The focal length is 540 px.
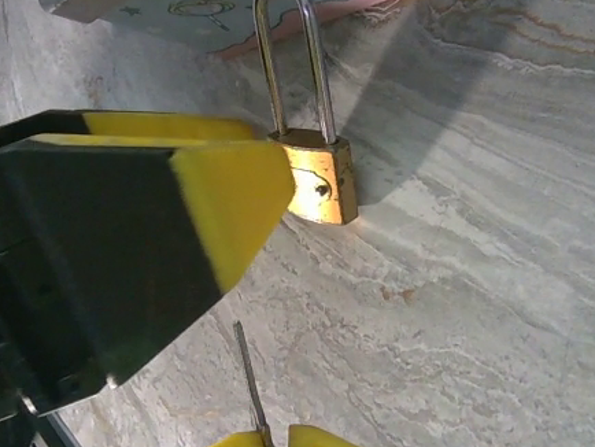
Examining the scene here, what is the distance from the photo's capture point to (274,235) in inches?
7.97

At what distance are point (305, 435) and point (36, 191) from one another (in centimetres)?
7.1

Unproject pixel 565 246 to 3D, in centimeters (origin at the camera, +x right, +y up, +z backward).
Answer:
(6.4, -0.6, -13.0)

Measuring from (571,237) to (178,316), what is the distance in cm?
9.3

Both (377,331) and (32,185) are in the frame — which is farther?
(377,331)

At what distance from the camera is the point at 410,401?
156 millimetres

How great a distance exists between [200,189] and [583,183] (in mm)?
88

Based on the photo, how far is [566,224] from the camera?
13.0cm

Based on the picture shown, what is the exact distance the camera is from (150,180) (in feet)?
0.355

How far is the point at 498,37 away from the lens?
14.5cm

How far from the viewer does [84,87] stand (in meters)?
0.334

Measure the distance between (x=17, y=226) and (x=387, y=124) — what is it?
0.110 metres

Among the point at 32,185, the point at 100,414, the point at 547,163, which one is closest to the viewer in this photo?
the point at 32,185

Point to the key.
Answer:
(251, 387)

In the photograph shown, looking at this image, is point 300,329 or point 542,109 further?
point 300,329

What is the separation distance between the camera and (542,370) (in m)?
0.131

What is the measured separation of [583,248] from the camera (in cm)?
12.7

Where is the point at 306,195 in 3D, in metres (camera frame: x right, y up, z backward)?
(0.003, 0.009, -0.170)
